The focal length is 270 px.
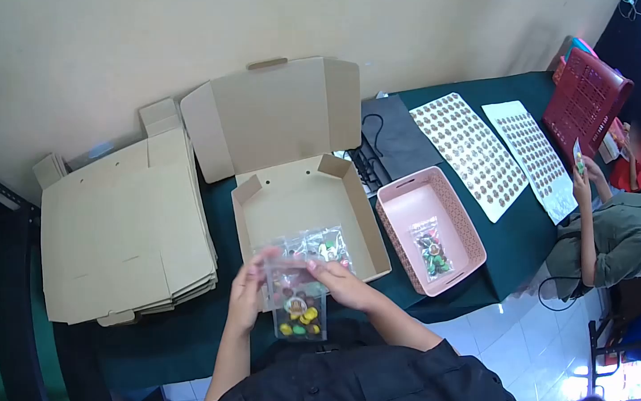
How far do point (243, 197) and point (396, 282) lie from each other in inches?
18.70

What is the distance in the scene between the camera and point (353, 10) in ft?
2.11

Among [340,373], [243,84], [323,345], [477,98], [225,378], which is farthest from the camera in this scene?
[477,98]

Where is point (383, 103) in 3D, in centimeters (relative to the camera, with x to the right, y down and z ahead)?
(22.2, -33.1, 89.1)

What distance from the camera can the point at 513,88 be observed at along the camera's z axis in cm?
105.9

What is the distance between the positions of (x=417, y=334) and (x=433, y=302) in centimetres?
49.2

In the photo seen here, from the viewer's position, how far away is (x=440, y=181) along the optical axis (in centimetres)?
76.5

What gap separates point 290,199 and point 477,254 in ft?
1.88

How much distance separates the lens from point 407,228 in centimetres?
73.7

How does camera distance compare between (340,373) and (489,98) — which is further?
(489,98)

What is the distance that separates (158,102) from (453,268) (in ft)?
2.95

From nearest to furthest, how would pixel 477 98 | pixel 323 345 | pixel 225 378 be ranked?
pixel 225 378, pixel 323 345, pixel 477 98

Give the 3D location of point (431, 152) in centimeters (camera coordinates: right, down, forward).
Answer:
(36.3, -14.9, 82.7)

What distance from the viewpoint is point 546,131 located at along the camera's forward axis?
37.42 inches

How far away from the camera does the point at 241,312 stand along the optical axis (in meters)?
0.38

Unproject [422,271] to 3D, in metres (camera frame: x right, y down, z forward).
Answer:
(0.277, 0.191, 0.685)

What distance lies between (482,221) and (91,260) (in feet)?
3.41

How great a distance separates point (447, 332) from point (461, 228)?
101.6cm

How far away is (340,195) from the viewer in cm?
80.6

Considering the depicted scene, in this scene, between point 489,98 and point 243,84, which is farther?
point 489,98

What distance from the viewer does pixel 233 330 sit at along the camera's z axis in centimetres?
37.8

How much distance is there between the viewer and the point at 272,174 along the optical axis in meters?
0.79

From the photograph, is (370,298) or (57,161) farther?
(57,161)
